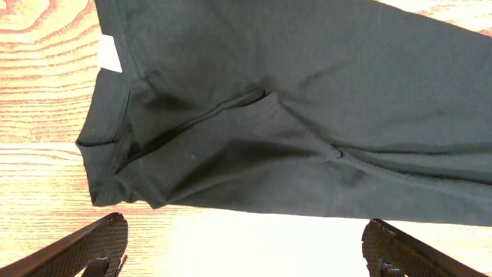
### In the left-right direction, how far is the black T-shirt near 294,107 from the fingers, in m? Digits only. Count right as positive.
+0.045

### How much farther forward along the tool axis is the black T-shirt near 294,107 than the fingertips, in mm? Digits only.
151

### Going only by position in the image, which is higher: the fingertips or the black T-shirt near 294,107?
the black T-shirt near 294,107

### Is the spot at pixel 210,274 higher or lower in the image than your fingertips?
lower

